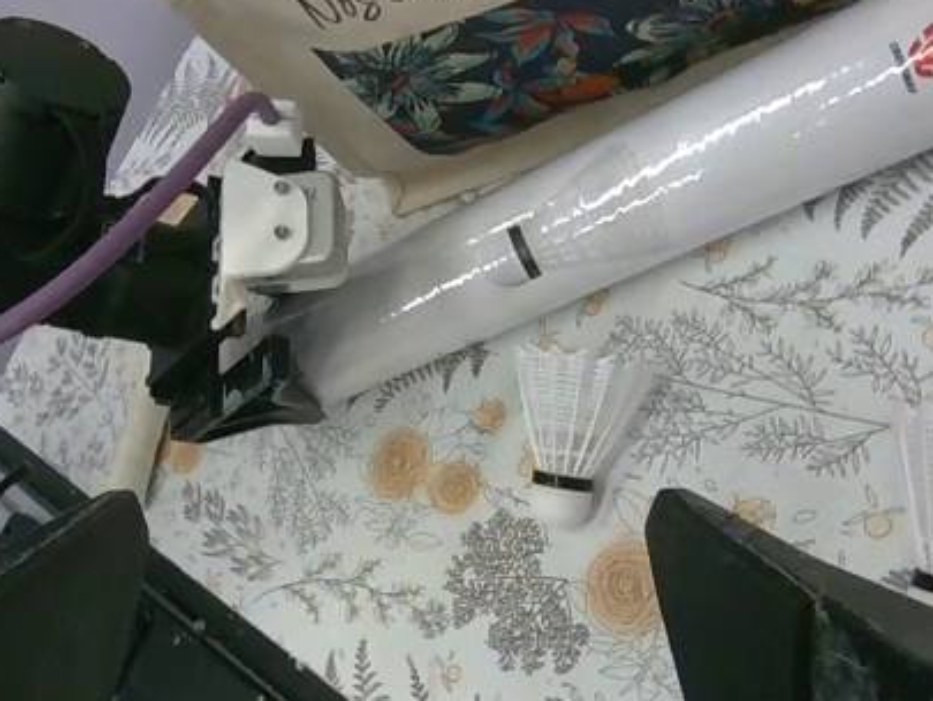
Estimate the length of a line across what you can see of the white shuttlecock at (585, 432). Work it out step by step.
Physical size ≈ 7.2 cm
Edge pixels: (585, 351), (585, 517)
Size in the image = 517 - 351 = 166 px
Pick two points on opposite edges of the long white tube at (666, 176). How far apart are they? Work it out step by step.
Physical size ≈ 6.1 cm
Edge pixels: (639, 120), (701, 246)
Size in the image = sqrt((701 - 639)^2 + (246 - 120)^2) = 140 px
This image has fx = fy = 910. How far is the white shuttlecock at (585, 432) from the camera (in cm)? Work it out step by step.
Distance from the camera = focal length * physical size / size in the image = 910 * 7.2 / 166 = 39.5 cm
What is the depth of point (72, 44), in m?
0.344
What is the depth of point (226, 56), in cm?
43.7
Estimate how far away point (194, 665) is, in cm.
50.6
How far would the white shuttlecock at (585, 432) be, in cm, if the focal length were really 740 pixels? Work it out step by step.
Distance from the camera = focal length * physical size / size in the image = 740 * 7.2 / 166 = 32.1 cm
